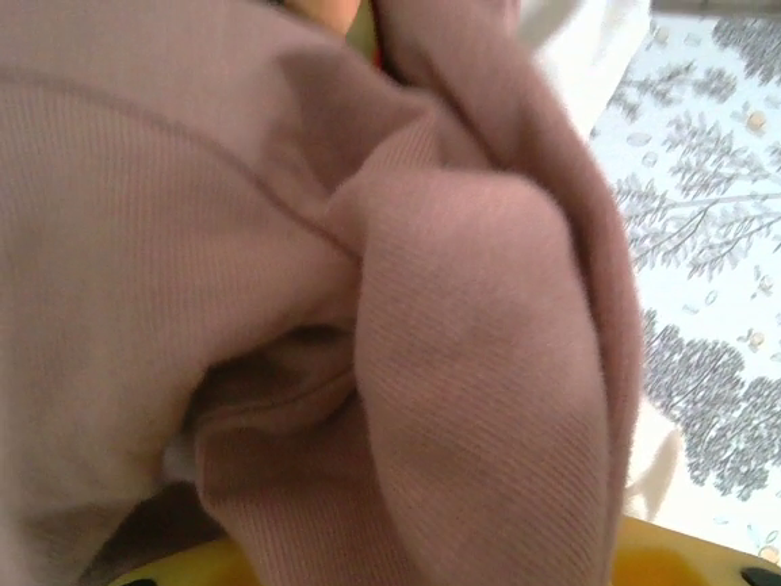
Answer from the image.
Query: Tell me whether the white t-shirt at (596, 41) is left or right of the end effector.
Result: right
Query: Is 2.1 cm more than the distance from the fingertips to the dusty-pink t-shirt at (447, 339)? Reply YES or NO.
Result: NO
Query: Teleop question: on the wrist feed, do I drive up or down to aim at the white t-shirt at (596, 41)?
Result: up
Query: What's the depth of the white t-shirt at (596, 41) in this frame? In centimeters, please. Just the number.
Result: 12.8
